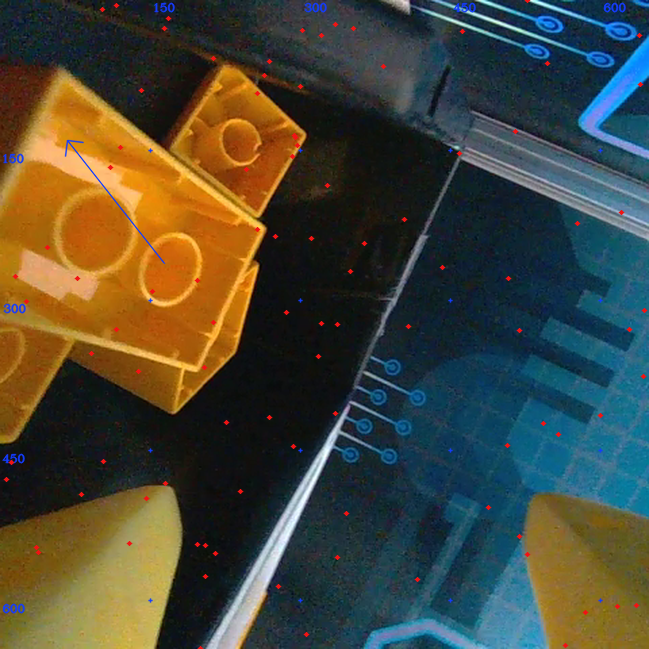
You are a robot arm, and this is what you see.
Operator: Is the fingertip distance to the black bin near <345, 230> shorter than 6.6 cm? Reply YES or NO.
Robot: NO
